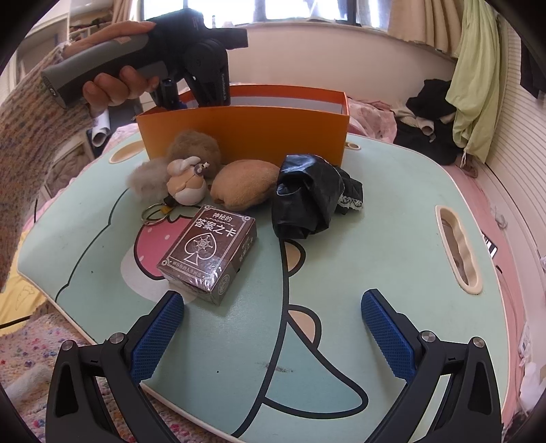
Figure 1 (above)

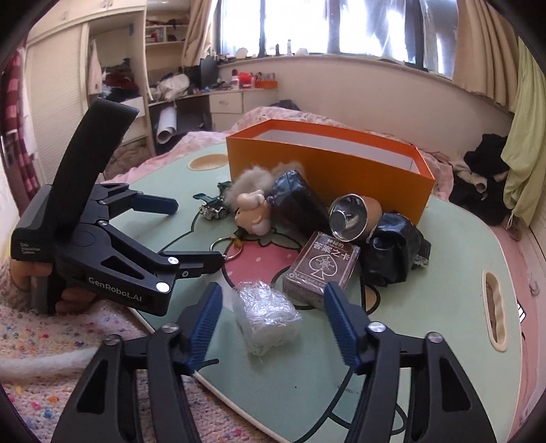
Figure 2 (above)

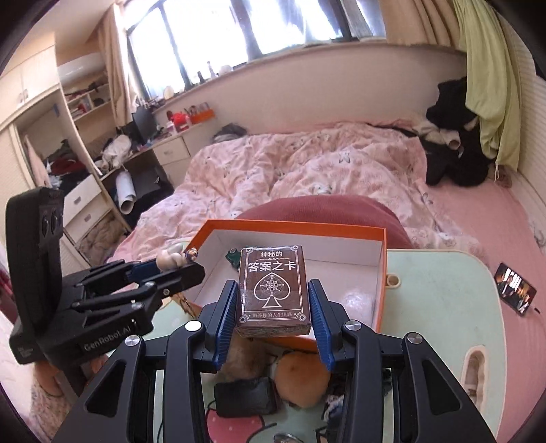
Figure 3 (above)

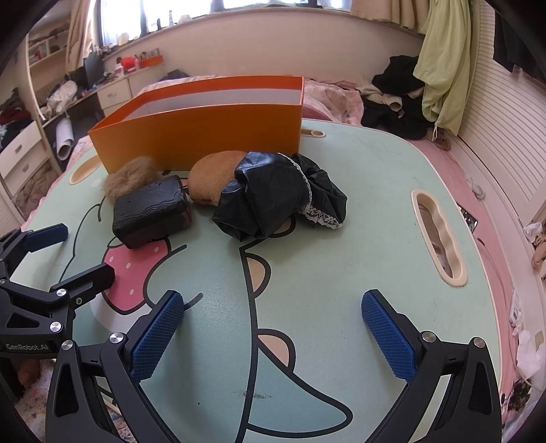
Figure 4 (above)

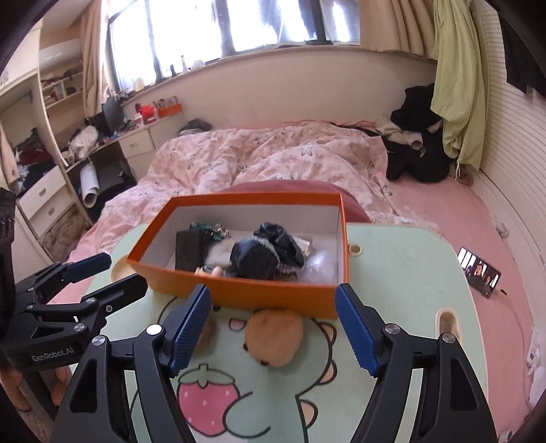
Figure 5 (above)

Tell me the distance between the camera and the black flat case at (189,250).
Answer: Close to 24.6cm.
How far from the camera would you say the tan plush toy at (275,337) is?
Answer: It's roughly 16.6cm from the lens.
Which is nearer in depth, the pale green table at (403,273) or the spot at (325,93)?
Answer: It looks like the pale green table at (403,273) is nearer.
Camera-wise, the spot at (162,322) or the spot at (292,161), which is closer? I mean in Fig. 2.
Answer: The spot at (162,322), I think.
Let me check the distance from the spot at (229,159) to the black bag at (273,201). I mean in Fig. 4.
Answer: approx 5.6cm
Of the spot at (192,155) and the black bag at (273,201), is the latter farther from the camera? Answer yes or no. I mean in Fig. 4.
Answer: No.
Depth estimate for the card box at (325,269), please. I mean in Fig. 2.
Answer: It's about 13.7cm away.
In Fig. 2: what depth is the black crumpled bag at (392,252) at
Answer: It's about 12.7cm away.
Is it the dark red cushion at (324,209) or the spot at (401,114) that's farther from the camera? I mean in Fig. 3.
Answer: The spot at (401,114) is further.
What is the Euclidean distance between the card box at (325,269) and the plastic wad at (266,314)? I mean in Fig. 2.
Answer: About 5.3cm.
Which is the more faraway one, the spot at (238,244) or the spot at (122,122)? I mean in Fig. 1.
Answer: It's the spot at (122,122).
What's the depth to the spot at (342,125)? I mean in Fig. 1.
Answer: Somewhere near 15.6cm.
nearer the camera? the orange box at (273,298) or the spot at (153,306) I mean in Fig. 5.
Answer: The orange box at (273,298), by the look of it.
